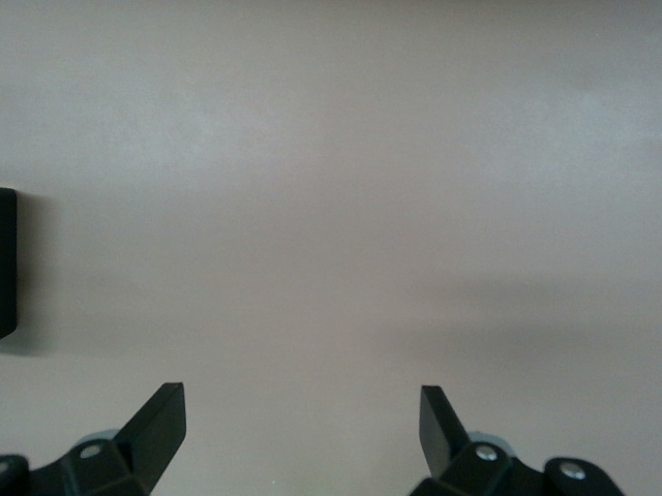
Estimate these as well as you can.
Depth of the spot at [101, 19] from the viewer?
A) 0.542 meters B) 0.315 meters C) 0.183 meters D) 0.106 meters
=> A
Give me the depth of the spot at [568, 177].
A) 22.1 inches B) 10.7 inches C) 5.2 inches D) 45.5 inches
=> A
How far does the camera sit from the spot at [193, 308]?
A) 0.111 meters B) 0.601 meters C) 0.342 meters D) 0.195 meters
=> B
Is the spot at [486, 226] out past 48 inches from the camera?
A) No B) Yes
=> A
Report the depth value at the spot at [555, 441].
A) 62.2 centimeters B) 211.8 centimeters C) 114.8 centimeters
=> A
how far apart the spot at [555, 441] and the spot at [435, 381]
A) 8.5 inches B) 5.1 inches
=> A
